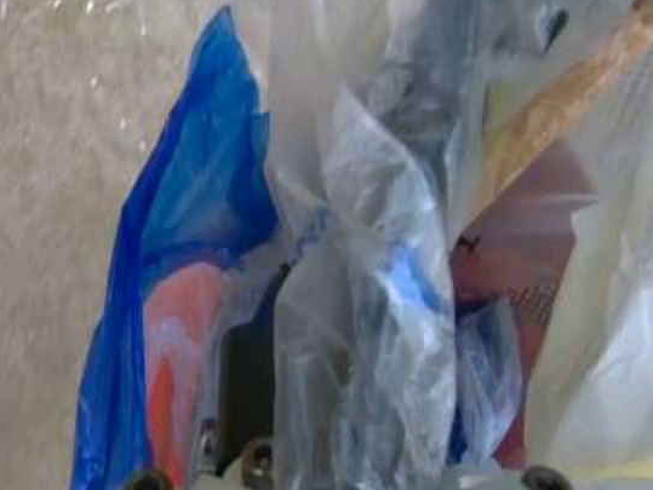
**Question:** Not the pixel distance, the real one: how far is the surface at x=127, y=44 from the surface at x=86, y=103 (millimeters)? Format: JSON
**Answer:** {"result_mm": 56}

**Question:** distance camera the surface at x=29, y=63
(Unit: millimeters) Format: JSON
**Answer:** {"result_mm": 426}

**Question:** From this vantage point, how far off is the surface at x=86, y=103 (millimeters)? Format: JSON
**Answer:** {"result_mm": 449}

**Question:** The surface at x=257, y=338 and the surface at x=127, y=44: which one is nearer to the camera? Format: JSON
**Answer:** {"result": "surface at x=257, y=338"}

**Question:** How far is the surface at x=29, y=63 located from the surface at x=145, y=98 (millimeters)? Format: JSON
**Answer:** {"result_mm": 92}

**Question:** How far does the surface at x=257, y=338 sit from the surface at x=62, y=155 (millimeters)? Format: JSON
**Answer:** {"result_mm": 359}

**Question:** From the camera, how far is the surface at x=145, y=98 (millimeters)? Format: JSON
**Answer:** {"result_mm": 481}

